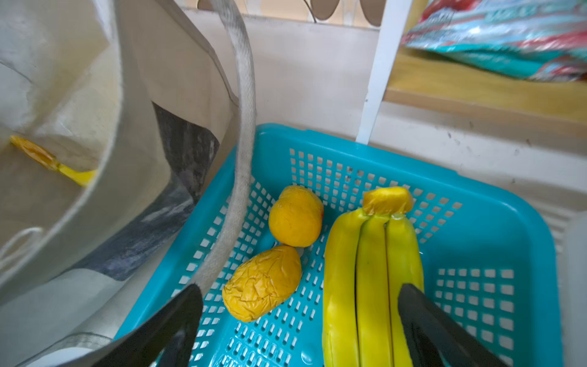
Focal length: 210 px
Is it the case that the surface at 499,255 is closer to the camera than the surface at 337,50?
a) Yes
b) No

a

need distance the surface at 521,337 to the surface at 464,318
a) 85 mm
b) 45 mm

b

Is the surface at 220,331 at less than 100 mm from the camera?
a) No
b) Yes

a

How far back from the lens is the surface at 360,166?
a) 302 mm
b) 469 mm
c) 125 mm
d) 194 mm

d

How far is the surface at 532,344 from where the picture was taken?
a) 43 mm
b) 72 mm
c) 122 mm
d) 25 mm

c

